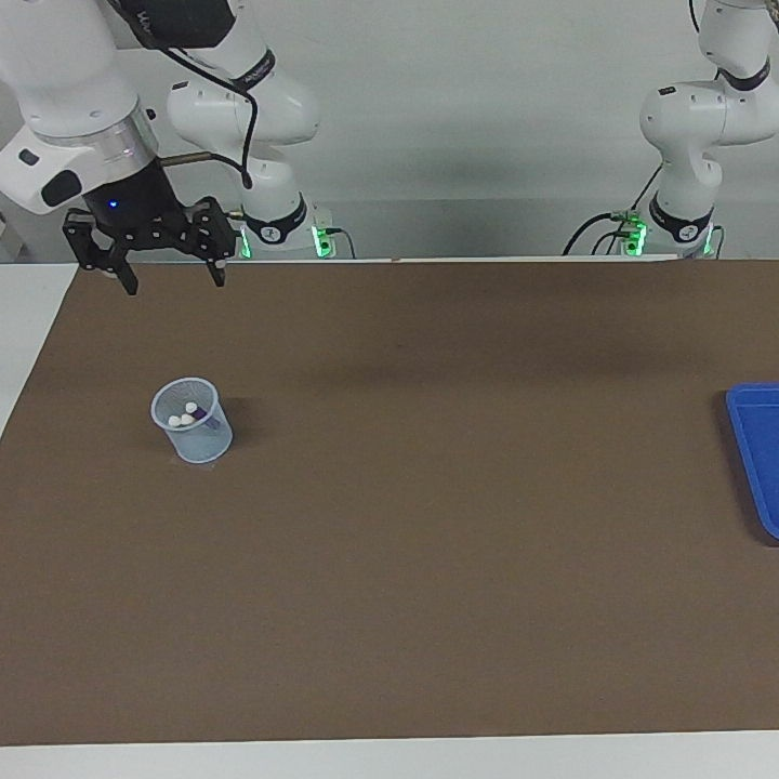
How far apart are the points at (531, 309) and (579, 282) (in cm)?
11.6
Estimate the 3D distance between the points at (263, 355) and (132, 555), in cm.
36.4
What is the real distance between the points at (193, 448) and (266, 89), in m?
0.577
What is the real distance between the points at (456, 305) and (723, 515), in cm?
55.8
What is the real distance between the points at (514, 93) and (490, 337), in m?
0.834
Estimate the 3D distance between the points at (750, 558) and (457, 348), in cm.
55.1
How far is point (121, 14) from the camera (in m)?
0.528
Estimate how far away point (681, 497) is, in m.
0.969
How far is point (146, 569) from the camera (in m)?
0.895
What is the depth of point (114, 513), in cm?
93.9
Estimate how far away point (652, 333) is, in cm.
114.6
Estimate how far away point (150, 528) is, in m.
0.924
